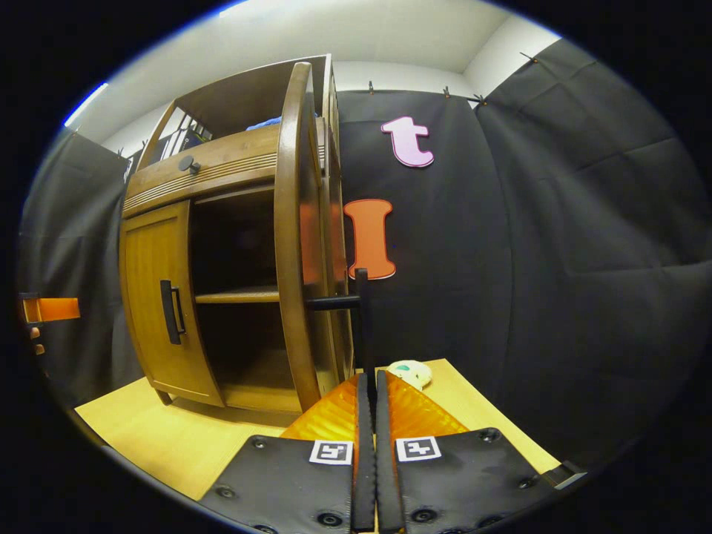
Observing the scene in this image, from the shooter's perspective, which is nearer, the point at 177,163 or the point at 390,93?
the point at 177,163

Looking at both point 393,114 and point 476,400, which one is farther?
point 393,114

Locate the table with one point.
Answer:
(184, 445)

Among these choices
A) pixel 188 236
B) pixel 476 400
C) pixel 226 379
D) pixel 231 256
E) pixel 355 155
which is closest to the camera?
pixel 188 236

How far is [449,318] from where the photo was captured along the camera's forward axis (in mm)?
848

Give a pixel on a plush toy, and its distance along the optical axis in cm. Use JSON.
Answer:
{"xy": [410, 371], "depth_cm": 61.3}

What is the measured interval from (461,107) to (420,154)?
49.2 centimetres

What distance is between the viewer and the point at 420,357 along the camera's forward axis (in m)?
0.857

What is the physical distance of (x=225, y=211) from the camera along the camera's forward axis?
50.6 centimetres

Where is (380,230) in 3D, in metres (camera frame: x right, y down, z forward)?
(0.087, -0.152, 0.852)

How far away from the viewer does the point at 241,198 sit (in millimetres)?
417

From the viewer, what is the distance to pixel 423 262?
854mm

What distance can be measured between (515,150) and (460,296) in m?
0.754

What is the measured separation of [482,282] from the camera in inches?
32.94

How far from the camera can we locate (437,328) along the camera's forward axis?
85.2 cm

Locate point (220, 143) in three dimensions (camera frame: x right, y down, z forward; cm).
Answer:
(-29.7, -30.6, 39.2)

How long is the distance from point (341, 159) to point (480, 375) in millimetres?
1175

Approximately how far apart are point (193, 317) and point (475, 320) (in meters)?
0.927

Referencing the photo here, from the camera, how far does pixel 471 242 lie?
2.767 ft
